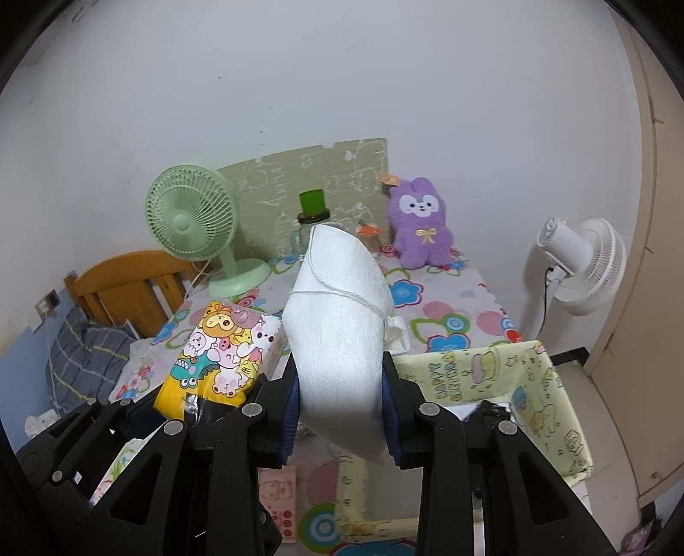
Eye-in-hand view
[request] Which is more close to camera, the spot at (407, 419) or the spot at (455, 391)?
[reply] the spot at (407, 419)
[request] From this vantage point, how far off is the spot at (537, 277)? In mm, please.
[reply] about 714 millimetres
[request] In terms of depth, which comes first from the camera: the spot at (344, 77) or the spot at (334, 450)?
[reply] the spot at (334, 450)
